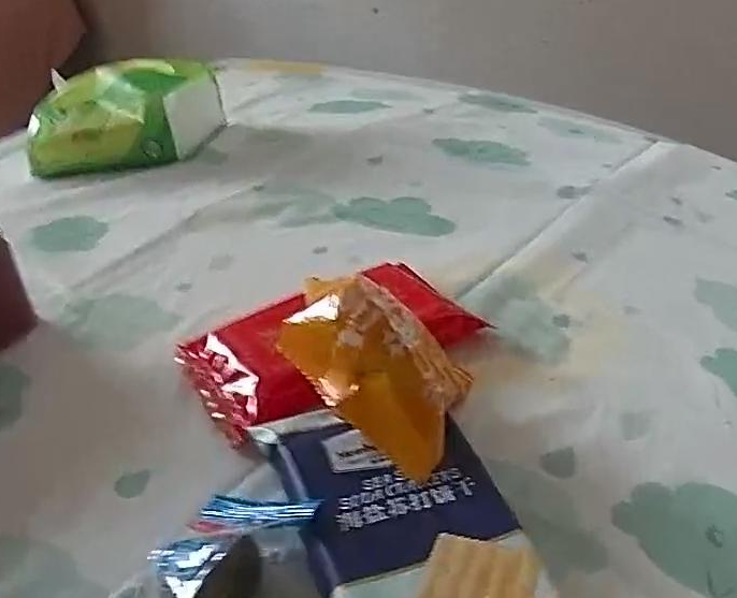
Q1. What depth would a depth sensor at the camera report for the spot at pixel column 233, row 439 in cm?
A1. 21.3 centimetres

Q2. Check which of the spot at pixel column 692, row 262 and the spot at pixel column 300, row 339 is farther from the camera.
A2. the spot at pixel column 692, row 262

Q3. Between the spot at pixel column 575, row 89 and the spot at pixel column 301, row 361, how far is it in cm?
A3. 113.8 centimetres

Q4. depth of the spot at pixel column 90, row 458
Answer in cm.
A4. 21.3 centimetres

